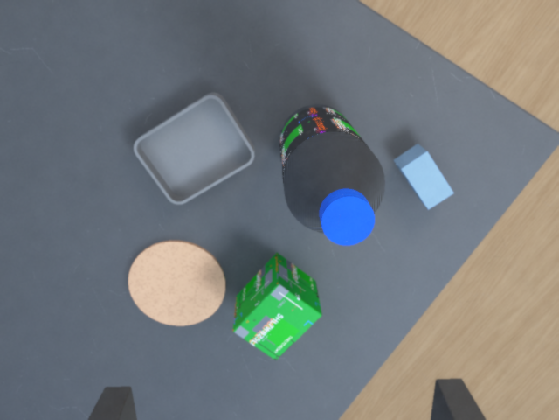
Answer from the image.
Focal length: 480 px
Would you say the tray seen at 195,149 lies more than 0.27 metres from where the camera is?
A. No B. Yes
B
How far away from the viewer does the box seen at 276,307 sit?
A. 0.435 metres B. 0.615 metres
A
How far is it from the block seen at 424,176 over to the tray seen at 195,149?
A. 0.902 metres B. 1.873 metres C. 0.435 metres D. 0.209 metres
D
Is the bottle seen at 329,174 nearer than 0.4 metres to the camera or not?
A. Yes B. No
A
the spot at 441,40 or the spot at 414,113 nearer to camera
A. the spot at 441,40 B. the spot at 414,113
B
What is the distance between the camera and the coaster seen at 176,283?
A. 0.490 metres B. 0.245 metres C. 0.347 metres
A
